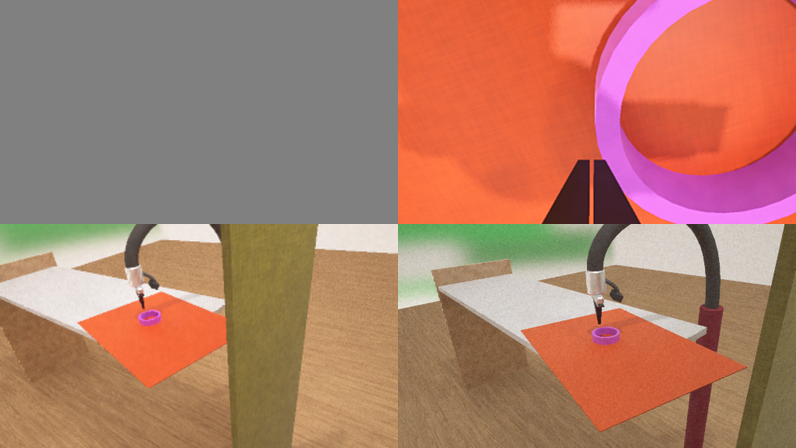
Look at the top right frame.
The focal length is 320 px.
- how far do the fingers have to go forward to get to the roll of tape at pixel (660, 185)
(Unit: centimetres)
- 1.9 cm
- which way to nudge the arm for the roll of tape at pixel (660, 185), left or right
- right
